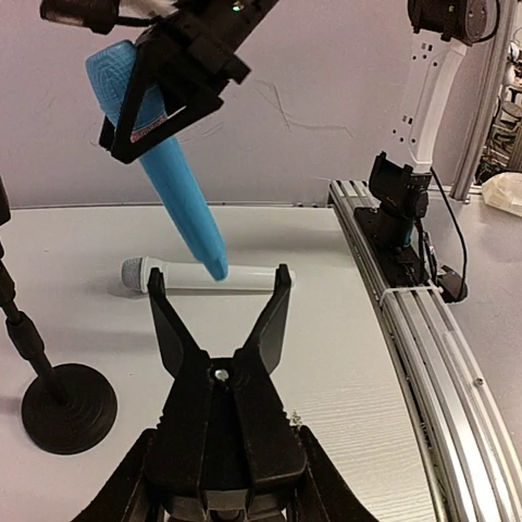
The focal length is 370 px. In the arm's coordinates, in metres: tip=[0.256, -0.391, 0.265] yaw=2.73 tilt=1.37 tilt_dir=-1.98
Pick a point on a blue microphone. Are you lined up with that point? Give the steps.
Blue microphone: pixel (109, 67)
Spot straight below the gripper: (224, 446)
Error right in the picture: about -0.071 m
Error up in the picture: about 0.190 m
Picture right, in the arm's axes = (cos(yaw), sin(yaw)) = (cos(2.73), sin(2.73)) = (-0.916, 0.400)
Picture up, in the arm's axes = (-sin(yaw), cos(yaw)) = (-0.400, -0.916)
Move = error right * picture right + error up * picture up = -0.071 * (-0.916, 0.400) + 0.190 * (-0.400, -0.916) = (-0.011, -0.202) m
Goal = tip + move = (0.256, -0.391) + (-0.011, -0.202) = (0.245, -0.593) m
Length of the move = sqrt((-0.011)^2 + (-0.202)^2) = 0.202 m
Lined up (within 0.02 m)? 0.202 >= 0.02, so no
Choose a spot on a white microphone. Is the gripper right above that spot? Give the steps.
White microphone: pixel (182, 276)
Spot straight below the gripper: (224, 446)
Error right in the picture: about -0.062 m
Error up in the picture: about 0.332 m
Picture right, in the arm's axes = (cos(yaw), sin(yaw)) = (cos(2.73), sin(2.73)) = (-0.916, 0.400)
Picture up, in the arm's axes = (-sin(yaw), cos(yaw)) = (-0.400, -0.916)
Move = error right * picture right + error up * picture up = -0.062 * (-0.916, 0.400) + 0.332 * (-0.400, -0.916) = (-0.076, -0.329) m
Goal = tip + move = (0.256, -0.391) + (-0.076, -0.329) = (0.180, -0.720) m
Length of the move = sqrt((-0.076)^2 + (-0.329)^2) = 0.338 m
Lined up (within 0.02 m)? 0.338 >= 0.02, so no
